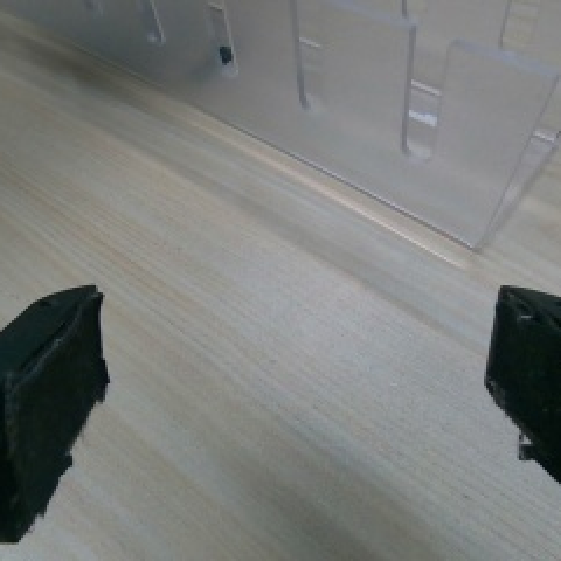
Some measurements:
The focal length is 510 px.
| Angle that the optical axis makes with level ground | 58° |
